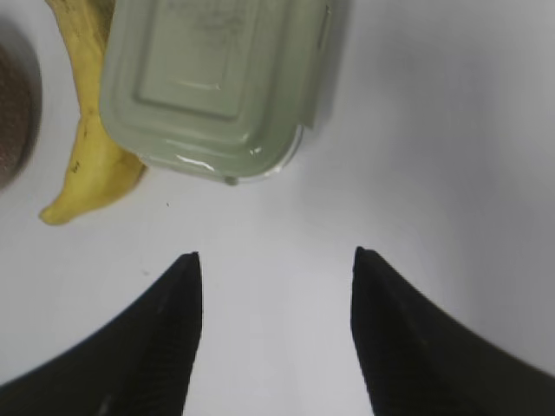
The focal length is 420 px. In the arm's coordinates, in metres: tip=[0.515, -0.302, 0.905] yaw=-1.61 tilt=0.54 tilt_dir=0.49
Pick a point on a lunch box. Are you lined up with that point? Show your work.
Lunch box: pixel (218, 78)
Spot straight below the gripper: (332, 244)
Gap right in the picture ≈ -0.043 m
Gap up in the picture ≈ 0.079 m
Picture right, in the arm's axes = (cos(yaw), sin(yaw)) = (cos(-1.61), sin(-1.61)) = (-0.039, -0.999)
Picture up, in the arm's axes = (-sin(yaw), cos(yaw)) = (0.999, -0.039)
Move = gap right × picture right + gap up × picture up = -0.043 × (-0.039, -0.999) + 0.079 × (0.999, -0.039) = (0.081, 0.040) m
Goal = tip + move = (0.515, -0.302) + (0.081, 0.040) = (0.596, -0.262) m
Distance to move = √(0.081² + 0.040²) = 0.090 m
Lined up (within 0.02 m)? 0.090 ≥ 0.02, so no
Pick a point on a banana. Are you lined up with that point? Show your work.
Banana: pixel (88, 147)
Spot straight below the gripper: (332, 244)
Gap right in the picture ≈ -0.131 m
Gap up in the picture ≈ 0.055 m
Picture right, in the arm's axes = (cos(yaw), sin(yaw)) = (cos(-1.61), sin(-1.61)) = (-0.039, -0.999)
Picture up, in the arm's axes = (-sin(yaw), cos(yaw)) = (0.999, -0.039)
Move = gap right × picture right + gap up × picture up = -0.131 × (-0.039, -0.999) + 0.055 × (0.999, -0.039) = (0.060, 0.129) m
Goal = tip + move = (0.515, -0.302) + (0.060, 0.129) = (0.575, -0.173) m
Distance to move = √(0.060² + 0.129²) = 0.142 m
Lined up (within 0.02 m)? 0.142 ≥ 0.02, so no
